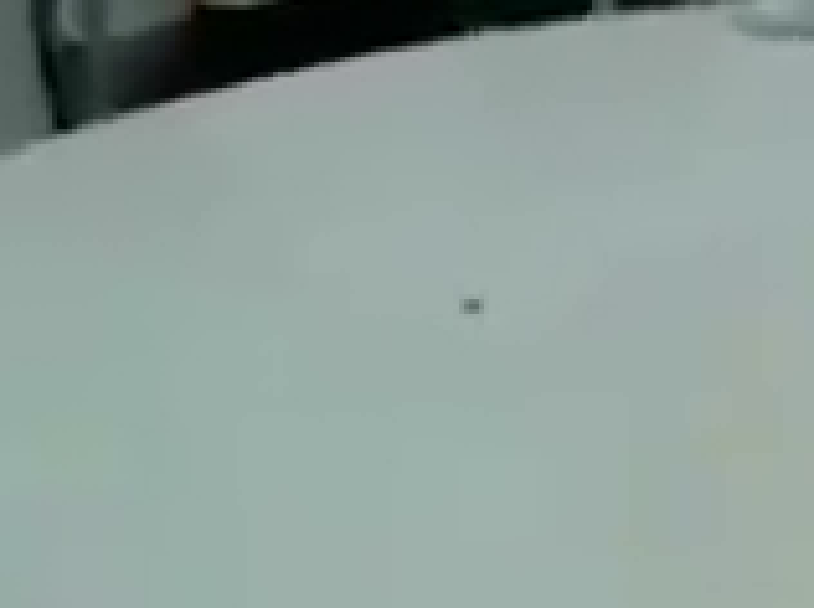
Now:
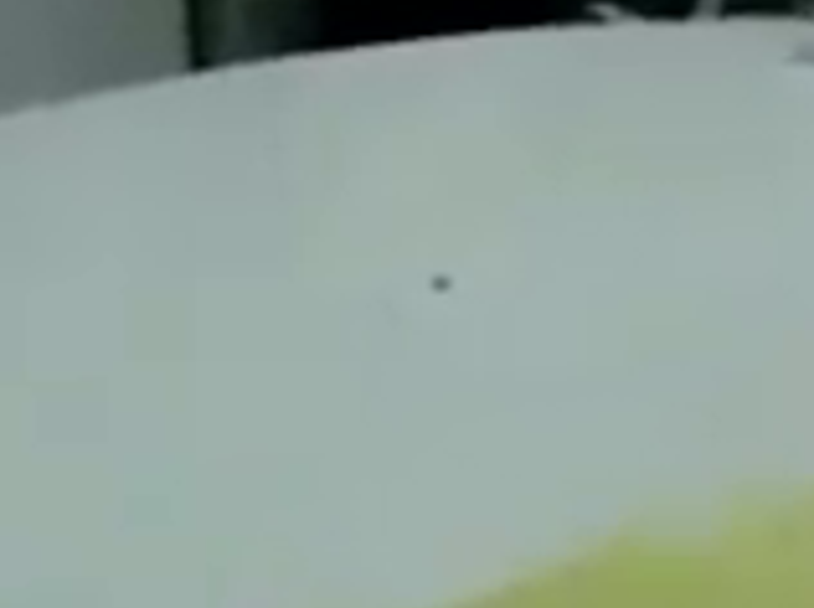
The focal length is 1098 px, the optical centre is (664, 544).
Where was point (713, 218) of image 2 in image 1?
[777, 194]
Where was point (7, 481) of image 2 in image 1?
out of view
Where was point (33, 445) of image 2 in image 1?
out of view
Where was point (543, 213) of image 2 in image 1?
[568, 210]
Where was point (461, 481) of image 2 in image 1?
[643, 575]
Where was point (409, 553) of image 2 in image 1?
out of view
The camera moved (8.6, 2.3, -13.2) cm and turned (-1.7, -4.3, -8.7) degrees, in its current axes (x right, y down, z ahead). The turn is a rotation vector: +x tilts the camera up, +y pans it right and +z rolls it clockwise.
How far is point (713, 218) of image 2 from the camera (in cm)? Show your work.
In image 1: (777, 194)
Lens distortion: too large to triangulate
Depth ≈ 61.2 cm
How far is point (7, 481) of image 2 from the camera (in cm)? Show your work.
In image 1: out of view, so can't triangulate
Depth ≈ 37.0 cm
